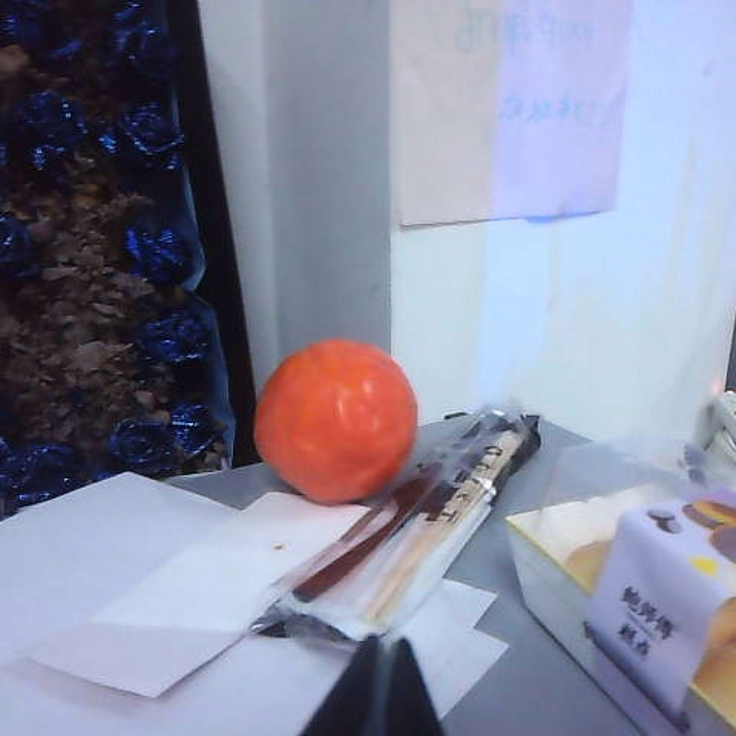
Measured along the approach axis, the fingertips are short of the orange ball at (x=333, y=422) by 7.6in.
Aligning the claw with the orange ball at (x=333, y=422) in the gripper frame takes 1.8in to the left and 3.5in down.
